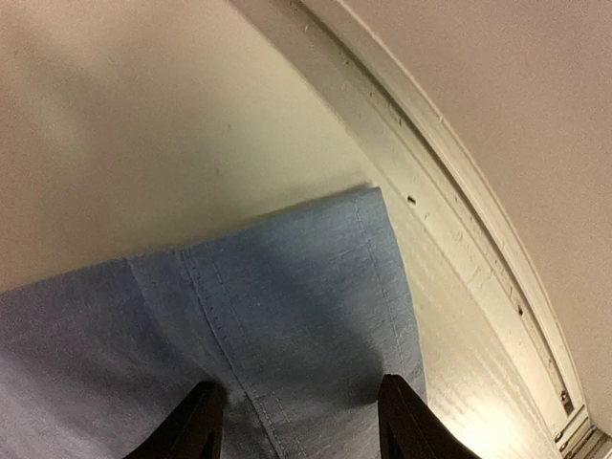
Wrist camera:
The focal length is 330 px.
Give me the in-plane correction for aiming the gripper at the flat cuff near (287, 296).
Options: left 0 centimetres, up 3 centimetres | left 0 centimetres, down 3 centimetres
left 0 centimetres, up 3 centimetres
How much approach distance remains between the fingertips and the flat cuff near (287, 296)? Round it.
2 centimetres.
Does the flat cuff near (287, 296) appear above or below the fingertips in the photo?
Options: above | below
above
